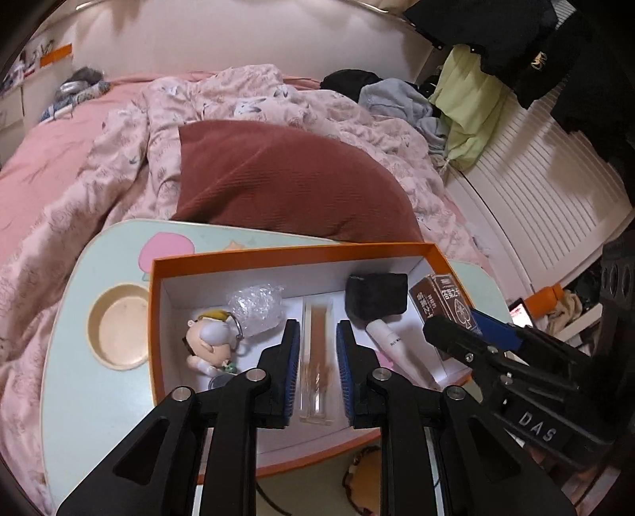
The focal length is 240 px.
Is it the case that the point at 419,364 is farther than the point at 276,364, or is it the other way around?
the point at 419,364

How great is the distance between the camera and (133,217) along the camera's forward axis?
1.091 ft

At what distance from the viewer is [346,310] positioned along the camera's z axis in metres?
0.21

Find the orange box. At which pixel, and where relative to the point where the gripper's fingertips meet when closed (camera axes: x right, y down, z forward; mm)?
[157, 326], offset (-88, -1, -19)

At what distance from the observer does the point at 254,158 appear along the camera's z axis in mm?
230

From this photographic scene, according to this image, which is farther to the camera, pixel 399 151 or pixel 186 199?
pixel 399 151

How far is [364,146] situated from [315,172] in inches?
15.19

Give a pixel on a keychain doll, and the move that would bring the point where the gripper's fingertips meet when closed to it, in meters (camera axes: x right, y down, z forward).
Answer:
[210, 341], offset (-0.066, 0.013, 0.009)

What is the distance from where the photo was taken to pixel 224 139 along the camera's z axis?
0.28m

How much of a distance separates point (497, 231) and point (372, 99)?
2.397ft

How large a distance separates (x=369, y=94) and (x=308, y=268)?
3.337 ft

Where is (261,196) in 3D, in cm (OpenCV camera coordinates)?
(-5.6, -7.2, 24.1)

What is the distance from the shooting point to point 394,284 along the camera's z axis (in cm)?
20.4

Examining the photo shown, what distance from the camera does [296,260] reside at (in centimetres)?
17.0

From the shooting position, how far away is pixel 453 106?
0.65 m

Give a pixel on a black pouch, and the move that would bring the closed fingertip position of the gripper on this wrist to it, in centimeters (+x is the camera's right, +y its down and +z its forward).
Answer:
(377, 296), offset (5.1, -1.0, 6.5)

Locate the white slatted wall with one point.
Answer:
[556,191]

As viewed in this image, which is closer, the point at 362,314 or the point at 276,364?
the point at 276,364

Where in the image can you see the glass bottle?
(316,359)

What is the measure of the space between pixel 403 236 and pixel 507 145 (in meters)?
0.73

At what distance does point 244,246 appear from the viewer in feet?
0.77

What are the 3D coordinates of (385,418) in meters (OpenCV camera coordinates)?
(0.021, 0.046, 0.062)
